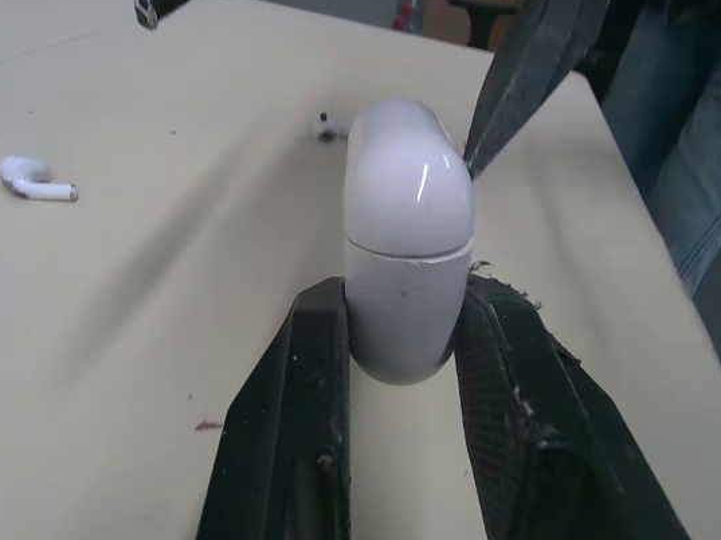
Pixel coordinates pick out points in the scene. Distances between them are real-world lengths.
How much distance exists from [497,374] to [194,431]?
95mm

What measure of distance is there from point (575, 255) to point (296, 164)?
13.8cm

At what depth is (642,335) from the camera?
0.654 ft

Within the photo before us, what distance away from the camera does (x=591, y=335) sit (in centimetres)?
19.3

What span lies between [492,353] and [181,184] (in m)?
0.191

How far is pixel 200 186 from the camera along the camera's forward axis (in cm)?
23.0

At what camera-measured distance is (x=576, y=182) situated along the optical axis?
0.300m

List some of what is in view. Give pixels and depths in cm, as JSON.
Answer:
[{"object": "white earbud case", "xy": [404, 251], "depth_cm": 7.3}]

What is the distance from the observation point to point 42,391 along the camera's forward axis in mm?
138

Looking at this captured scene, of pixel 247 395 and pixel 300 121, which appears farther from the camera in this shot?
pixel 300 121

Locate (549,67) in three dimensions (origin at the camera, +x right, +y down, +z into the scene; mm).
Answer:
(37, -39, 101)

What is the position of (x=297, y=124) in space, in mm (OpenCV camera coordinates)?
(-36, -83, 298)

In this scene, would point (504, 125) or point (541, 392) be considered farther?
point (504, 125)

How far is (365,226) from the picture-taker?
0.241 ft

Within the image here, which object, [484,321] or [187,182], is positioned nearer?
[484,321]

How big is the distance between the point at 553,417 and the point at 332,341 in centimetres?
2.9

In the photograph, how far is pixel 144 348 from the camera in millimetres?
156

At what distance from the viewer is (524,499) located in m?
0.063
